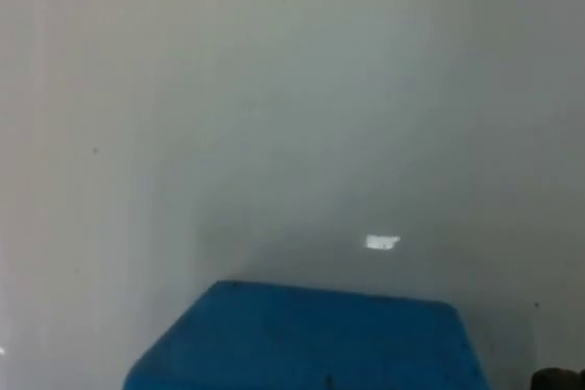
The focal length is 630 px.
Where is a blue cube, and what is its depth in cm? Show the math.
Pixel: (282, 381)
Edges: (127, 378), (484, 378)
Size in pixels = 484 − 127 = 357 px
True size ≈ 5.1 cm
Depth = focal length × true size / size in pixels = 630 × 5.1 / 357 = 9.0 cm
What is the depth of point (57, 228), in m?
0.14
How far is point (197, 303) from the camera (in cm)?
12.0
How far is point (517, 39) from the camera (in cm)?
12.7
